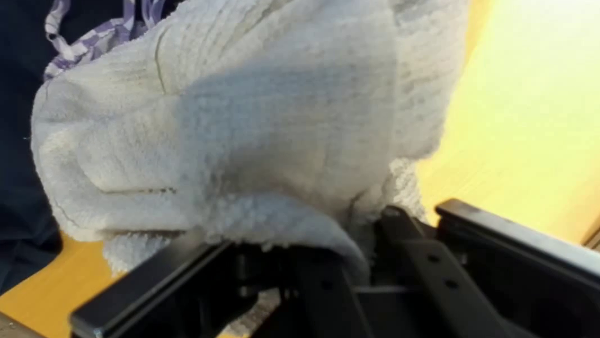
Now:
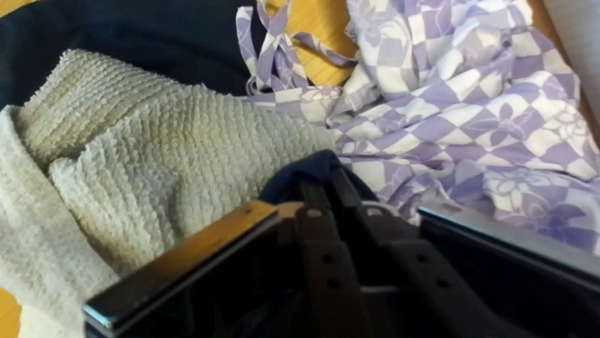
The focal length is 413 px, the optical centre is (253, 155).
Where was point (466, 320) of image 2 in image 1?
on the gripper
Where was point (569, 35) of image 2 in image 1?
out of view
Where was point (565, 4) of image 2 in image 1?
out of view
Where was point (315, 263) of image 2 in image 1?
on the gripper
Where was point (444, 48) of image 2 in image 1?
out of view
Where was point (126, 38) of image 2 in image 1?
out of view
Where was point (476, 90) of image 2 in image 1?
out of view
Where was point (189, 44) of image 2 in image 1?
out of view
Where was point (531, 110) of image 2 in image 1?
out of view
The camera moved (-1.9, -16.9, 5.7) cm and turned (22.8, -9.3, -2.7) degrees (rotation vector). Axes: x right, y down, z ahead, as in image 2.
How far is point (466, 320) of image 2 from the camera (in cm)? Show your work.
In image 1: it moves with the camera, so can't triangulate
Depth ≈ 7.6 cm
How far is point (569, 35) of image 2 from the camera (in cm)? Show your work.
In image 1: out of view, so can't triangulate
Depth ≈ 23.2 cm
